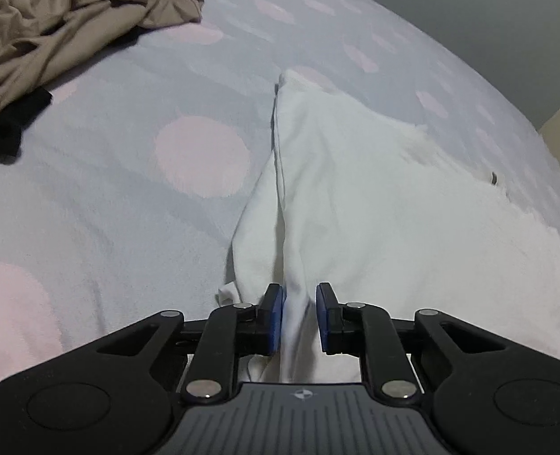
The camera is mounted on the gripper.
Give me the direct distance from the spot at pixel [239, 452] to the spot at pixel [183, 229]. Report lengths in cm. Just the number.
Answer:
15.1
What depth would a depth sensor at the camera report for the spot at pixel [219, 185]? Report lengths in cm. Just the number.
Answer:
21.1
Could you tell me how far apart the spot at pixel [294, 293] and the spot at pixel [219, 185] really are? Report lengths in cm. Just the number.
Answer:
9.0
